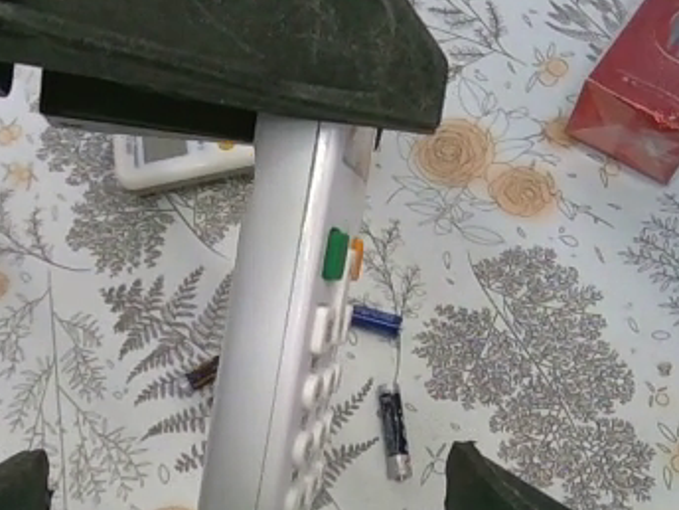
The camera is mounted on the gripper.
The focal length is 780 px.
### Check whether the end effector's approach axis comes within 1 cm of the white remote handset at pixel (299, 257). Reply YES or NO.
NO

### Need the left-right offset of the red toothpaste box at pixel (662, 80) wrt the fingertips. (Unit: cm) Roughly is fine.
18 cm right

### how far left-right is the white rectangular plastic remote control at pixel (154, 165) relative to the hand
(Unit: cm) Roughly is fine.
5 cm left

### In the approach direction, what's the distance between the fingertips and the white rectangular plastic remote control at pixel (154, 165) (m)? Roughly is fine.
0.25 m

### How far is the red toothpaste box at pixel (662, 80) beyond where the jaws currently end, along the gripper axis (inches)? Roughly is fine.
9 in

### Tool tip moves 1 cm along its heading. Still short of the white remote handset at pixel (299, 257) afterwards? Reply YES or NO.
YES

